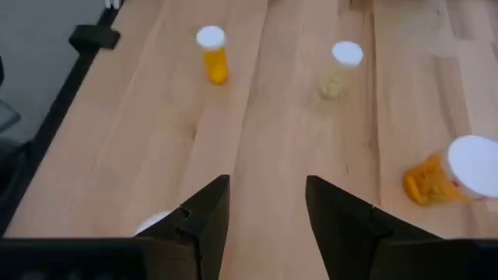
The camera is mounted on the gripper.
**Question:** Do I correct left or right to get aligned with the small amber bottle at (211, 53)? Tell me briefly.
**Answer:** Left.

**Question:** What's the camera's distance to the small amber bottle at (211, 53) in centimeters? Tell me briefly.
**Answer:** 23.9 cm.

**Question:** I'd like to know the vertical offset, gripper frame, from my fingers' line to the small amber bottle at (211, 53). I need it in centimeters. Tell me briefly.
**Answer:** About 5.0 cm up.

